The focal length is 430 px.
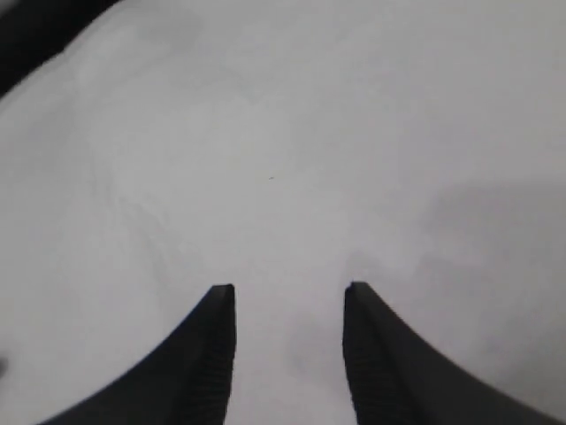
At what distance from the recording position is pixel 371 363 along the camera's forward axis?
0.318ft

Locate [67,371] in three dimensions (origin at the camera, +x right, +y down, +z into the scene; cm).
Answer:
(-12.5, 10.1, 25.3)

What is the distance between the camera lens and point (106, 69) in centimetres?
44.1

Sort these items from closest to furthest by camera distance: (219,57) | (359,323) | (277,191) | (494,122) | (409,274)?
(359,323) < (409,274) < (494,122) < (277,191) < (219,57)

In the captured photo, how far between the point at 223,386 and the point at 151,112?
30.4 cm

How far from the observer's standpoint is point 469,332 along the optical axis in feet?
0.60

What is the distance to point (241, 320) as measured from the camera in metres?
0.23

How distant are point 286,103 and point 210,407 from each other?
0.25m

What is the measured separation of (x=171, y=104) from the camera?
1.201 feet

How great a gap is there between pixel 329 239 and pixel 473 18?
18.3 centimetres

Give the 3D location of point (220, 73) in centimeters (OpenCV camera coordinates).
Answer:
(-5.5, -10.0, 36.5)

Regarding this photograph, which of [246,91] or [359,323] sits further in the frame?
[246,91]

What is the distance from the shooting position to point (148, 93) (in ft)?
1.27

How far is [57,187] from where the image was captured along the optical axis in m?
0.36

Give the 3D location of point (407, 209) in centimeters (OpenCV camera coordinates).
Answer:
(6.2, 0.8, 22.7)

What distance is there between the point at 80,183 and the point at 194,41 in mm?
168

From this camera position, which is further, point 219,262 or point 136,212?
point 136,212

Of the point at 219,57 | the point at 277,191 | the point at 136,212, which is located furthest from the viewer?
the point at 219,57

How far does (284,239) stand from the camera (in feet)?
0.81

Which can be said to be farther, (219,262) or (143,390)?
(219,262)

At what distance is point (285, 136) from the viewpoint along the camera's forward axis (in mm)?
293

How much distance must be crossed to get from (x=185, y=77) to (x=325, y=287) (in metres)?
0.24

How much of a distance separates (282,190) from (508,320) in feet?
0.45
